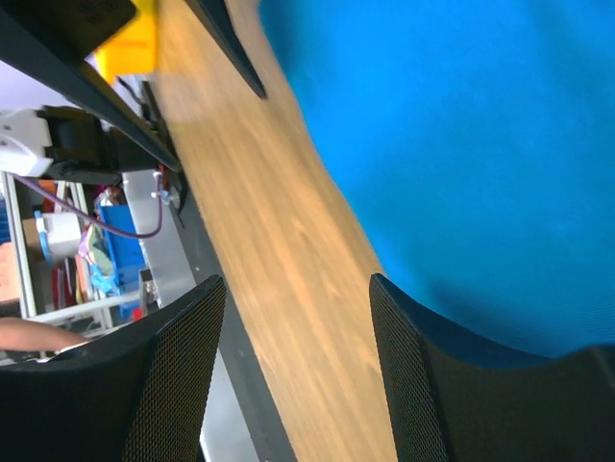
the blue cloth near (x=459, y=117) forward offset from the fingertips along the approach axis = 0.028 m.
sideways offset of the blue cloth near (x=459, y=117) from fingertips = 0.055 m to the right.
